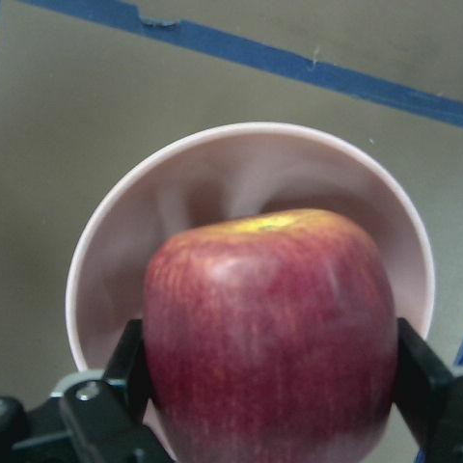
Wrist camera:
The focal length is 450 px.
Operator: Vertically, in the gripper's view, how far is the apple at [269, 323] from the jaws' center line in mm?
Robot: Shift 21mm up to line up.
